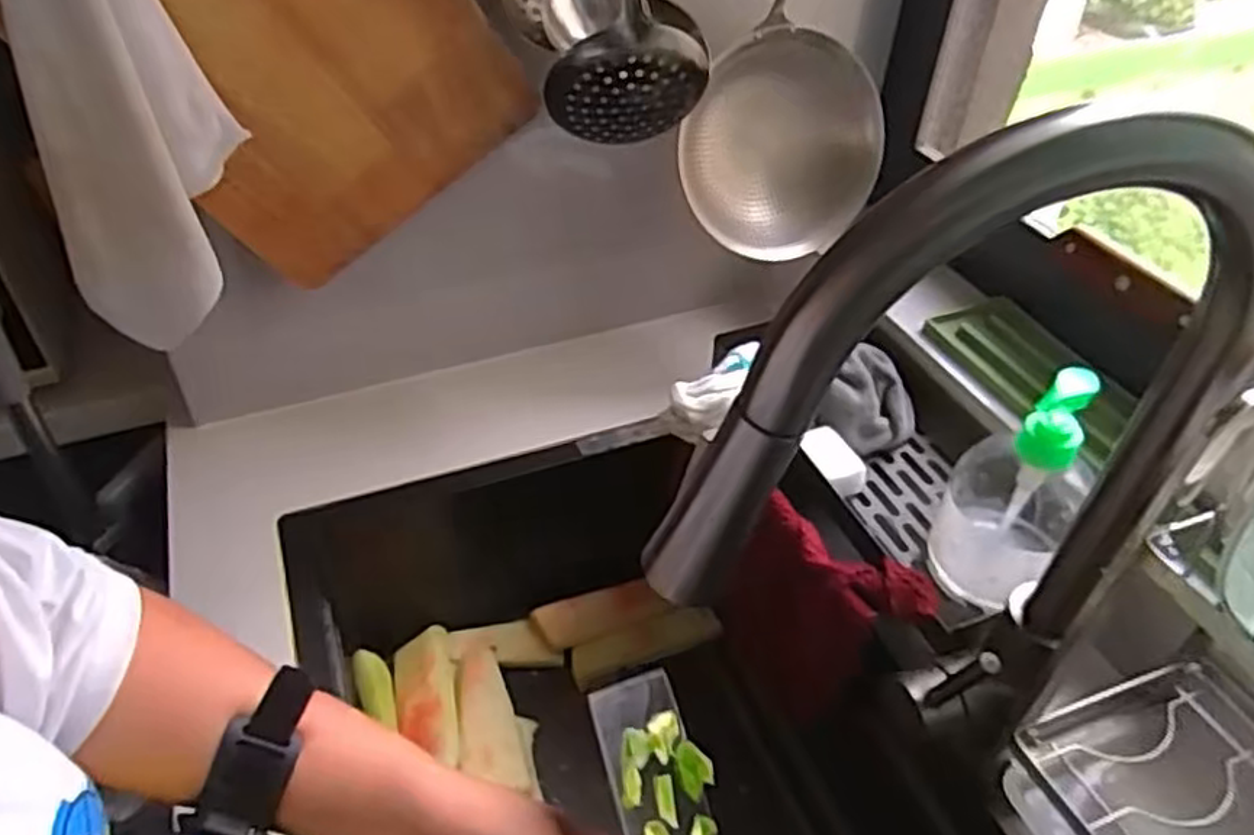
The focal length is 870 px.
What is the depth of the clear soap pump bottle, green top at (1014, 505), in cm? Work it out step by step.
Edge pixels: (1085, 366), (956, 600)
Actual size ≈ 16.1 cm
Size in the image = sqrt((1085 - 956)^2 + (600 - 366)^2) = 267 px
Depth = focal length * actual size / size in the image = 870 * 16.1 / 267 = 52.5 cm
